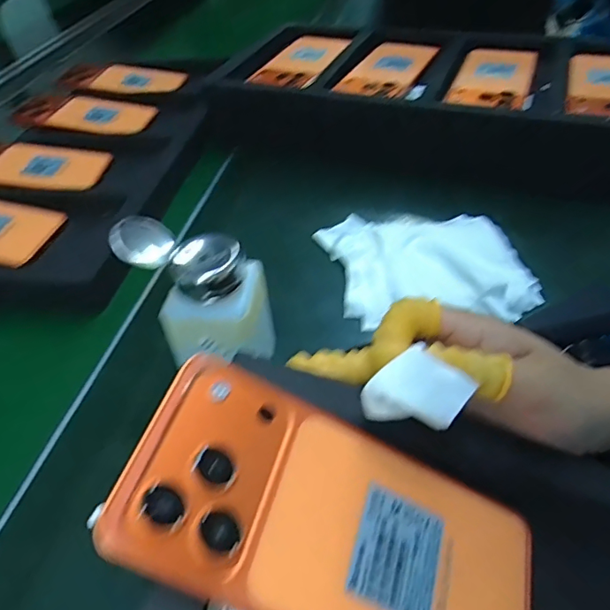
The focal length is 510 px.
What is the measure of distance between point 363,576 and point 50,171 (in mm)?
514

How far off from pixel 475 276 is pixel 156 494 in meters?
0.282

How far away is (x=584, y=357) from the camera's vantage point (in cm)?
25.8

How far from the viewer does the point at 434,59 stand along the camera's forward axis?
0.603 meters

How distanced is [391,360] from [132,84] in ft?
2.104

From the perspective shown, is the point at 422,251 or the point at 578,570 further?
the point at 422,251

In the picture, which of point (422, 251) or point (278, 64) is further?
point (278, 64)

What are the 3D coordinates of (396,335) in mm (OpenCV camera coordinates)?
(38, 13, 212)

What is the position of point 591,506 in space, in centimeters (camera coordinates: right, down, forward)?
(12.5, 8.8, 22.1)

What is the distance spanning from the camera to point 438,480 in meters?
0.214

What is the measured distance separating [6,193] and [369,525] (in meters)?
0.497

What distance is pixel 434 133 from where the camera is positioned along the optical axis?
1.600ft

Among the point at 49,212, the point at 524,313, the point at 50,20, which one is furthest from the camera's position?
the point at 50,20

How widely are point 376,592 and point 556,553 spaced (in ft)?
0.296

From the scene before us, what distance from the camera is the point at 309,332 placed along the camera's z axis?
0.376 meters

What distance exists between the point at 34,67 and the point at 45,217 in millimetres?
590

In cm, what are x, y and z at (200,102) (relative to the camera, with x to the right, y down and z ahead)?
(-12.5, -24.1, 60.3)

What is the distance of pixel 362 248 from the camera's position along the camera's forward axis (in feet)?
1.353

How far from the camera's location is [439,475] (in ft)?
0.706

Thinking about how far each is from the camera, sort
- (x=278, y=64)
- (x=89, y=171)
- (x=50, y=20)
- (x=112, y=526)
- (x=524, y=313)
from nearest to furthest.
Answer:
1. (x=112, y=526)
2. (x=524, y=313)
3. (x=89, y=171)
4. (x=278, y=64)
5. (x=50, y=20)

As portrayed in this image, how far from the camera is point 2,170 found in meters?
0.529

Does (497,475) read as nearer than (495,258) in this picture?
Yes

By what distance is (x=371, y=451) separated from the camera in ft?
0.683
